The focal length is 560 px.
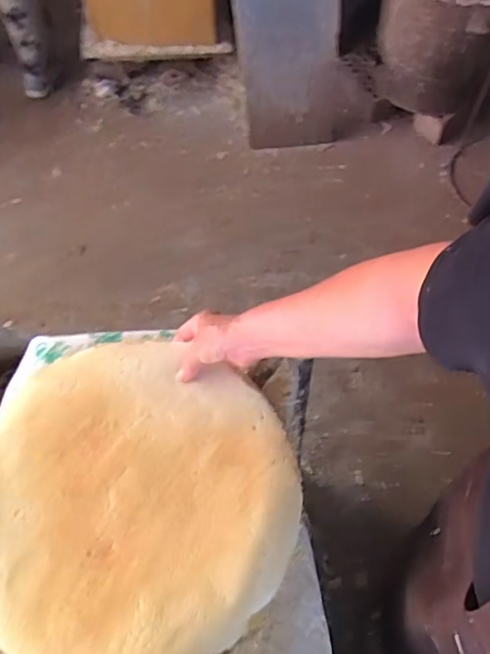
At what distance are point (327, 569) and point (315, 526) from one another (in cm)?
9.5

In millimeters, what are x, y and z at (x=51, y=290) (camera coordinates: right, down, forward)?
(-520, -87, 1614)

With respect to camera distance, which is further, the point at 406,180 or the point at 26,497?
the point at 406,180

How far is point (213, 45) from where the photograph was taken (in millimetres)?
1798

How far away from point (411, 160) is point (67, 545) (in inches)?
62.02

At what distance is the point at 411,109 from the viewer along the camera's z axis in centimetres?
174.3

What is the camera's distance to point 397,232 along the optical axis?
1.64 meters

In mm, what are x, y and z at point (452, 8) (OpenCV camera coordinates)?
(514, -769, 1399)

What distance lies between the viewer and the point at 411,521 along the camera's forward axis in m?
1.21

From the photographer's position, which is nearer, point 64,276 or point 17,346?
point 17,346

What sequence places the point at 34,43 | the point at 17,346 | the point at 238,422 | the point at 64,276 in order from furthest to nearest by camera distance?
1. the point at 34,43
2. the point at 64,276
3. the point at 17,346
4. the point at 238,422

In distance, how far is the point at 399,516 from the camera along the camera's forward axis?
1224 mm

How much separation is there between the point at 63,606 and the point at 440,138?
5.493 ft

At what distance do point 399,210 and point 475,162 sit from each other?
0.942 feet

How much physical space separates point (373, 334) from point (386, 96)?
149.0 centimetres

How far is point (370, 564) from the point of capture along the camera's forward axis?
3.840 ft

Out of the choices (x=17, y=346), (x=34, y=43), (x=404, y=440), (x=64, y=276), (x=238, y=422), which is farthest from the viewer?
(x=34, y=43)

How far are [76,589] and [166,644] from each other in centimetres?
11.4

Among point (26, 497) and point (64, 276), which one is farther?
point (64, 276)

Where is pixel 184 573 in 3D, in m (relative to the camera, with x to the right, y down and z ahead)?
(-0.061, 0.258, 0.568)

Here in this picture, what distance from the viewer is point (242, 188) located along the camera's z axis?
1739 mm

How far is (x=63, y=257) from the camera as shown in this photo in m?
1.68

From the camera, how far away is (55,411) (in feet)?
2.17
